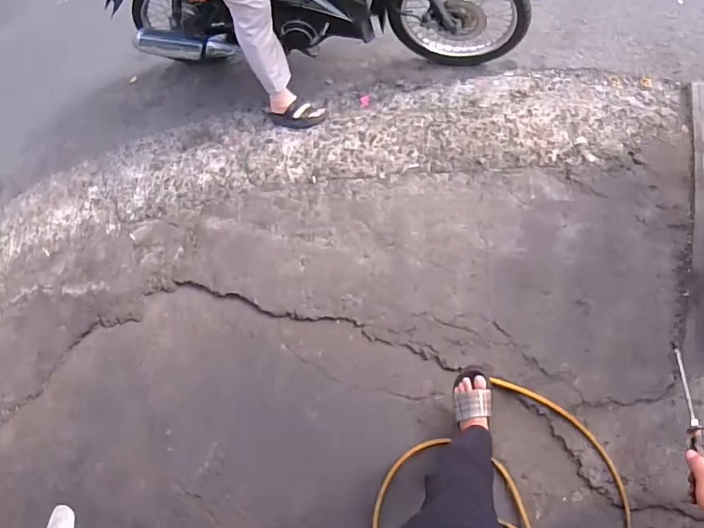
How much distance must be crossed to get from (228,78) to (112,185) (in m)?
0.720

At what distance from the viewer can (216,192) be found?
5.877 ft

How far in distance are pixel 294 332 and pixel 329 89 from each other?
1034 mm

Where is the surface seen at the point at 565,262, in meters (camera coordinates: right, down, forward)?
(0.689, -0.004, 1.516)

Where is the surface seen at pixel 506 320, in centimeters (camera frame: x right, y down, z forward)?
(46.7, 17.3, 146.5)

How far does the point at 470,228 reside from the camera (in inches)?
62.83

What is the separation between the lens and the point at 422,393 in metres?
1.404

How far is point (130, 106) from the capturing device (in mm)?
2094

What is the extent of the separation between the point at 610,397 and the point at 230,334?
1.216 metres

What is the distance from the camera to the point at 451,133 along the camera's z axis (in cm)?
173.8

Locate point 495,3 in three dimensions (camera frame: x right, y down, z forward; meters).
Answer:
(0.504, -1.001, 1.666)

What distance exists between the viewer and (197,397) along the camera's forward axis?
1.545 metres

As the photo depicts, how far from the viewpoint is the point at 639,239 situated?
1496 mm

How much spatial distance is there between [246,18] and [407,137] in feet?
2.391

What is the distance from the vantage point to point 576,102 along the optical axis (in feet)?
5.773

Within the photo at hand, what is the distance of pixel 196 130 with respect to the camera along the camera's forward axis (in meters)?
2.005
